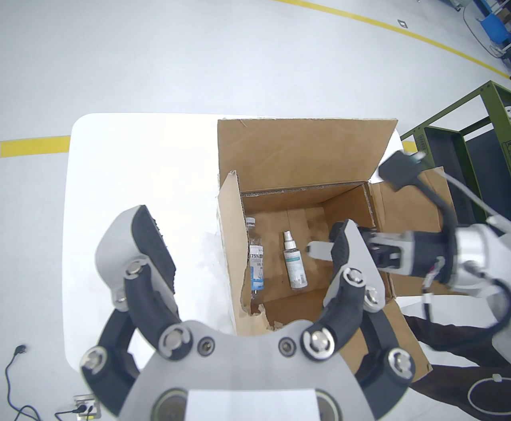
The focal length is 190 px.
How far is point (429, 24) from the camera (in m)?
2.22
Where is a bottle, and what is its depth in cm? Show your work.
Location: (292, 253)
Edge pixels: (287, 230), (299, 288)
Apparent span = sqrt((299 - 287)^2 + (288 - 230)^2) = 59 px
Actual span ≈ 13.8 cm
Distance from the camera = focal length * actual span / apparent span = 190 * 13.8 / 59 = 44.4 cm
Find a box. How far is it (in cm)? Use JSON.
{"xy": [300, 176], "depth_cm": 33.1}
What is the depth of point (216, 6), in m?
1.42
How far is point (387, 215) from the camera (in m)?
0.37
